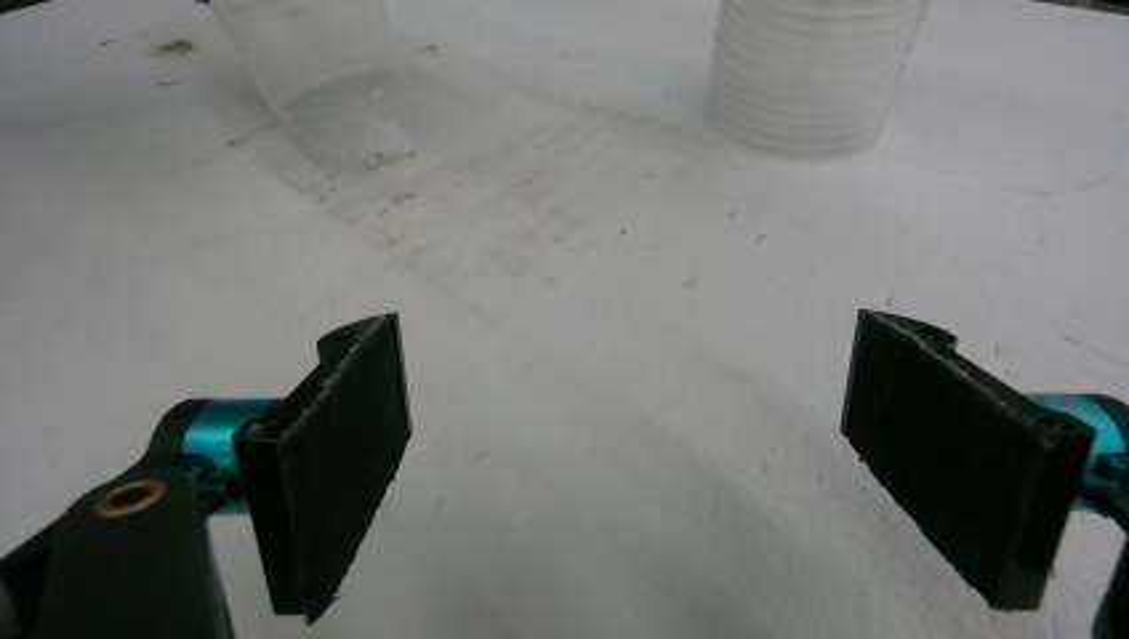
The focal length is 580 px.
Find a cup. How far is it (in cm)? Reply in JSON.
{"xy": [810, 54], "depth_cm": 19.1}
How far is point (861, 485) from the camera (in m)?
0.126
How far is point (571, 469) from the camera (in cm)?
13.2
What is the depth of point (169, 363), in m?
0.162
